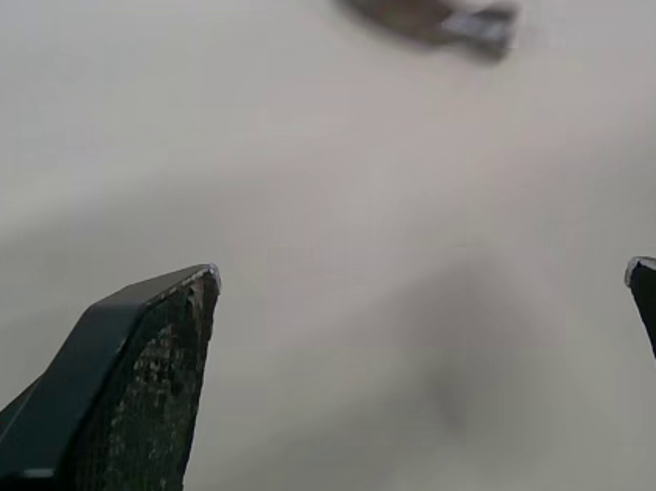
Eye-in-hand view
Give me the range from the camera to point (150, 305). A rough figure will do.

approx. 77 mm

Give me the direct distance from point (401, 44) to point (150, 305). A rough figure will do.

approx. 166 mm

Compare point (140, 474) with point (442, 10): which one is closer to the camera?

point (140, 474)

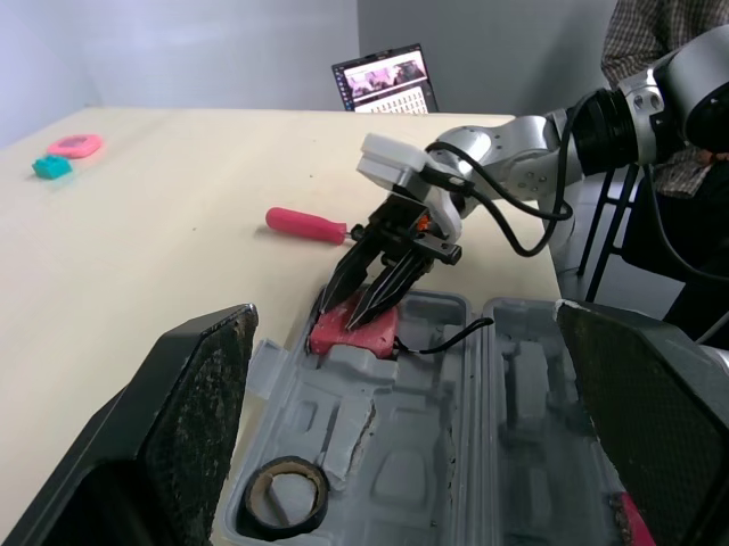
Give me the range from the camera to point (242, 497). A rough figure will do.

approx. 232 mm

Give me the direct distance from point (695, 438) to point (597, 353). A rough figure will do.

approx. 26 mm

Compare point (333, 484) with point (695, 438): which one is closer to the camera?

point (695, 438)

